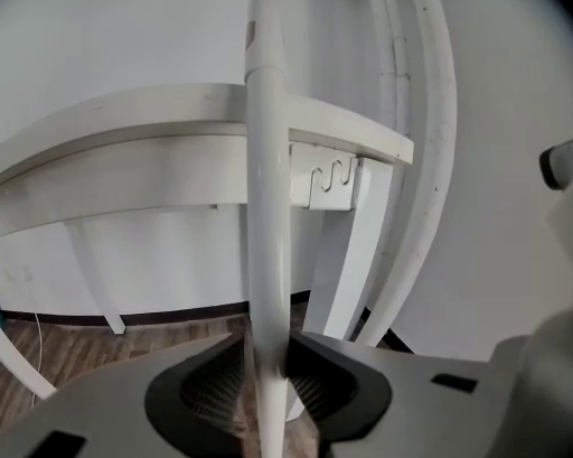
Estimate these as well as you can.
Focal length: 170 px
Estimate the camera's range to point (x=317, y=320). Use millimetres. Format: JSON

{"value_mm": 216}

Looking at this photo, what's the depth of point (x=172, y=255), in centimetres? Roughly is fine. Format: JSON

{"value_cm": 61}

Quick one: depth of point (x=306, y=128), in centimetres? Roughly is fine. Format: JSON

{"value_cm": 10}

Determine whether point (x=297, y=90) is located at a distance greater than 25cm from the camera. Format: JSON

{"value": true}

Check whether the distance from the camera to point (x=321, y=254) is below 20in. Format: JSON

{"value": true}

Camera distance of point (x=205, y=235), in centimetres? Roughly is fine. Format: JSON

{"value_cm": 65}

